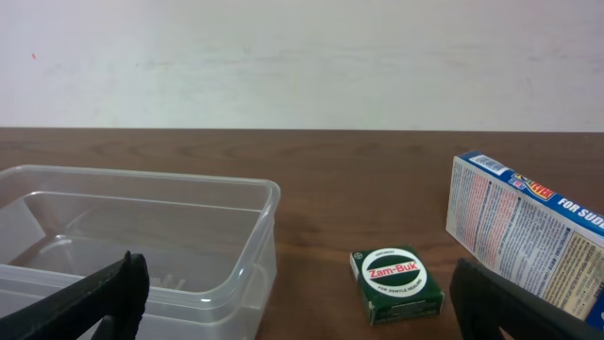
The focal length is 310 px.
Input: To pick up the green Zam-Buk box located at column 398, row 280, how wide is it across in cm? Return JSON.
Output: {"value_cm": 6.3}
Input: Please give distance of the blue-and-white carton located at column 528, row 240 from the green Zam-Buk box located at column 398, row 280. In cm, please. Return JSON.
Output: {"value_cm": 11.0}
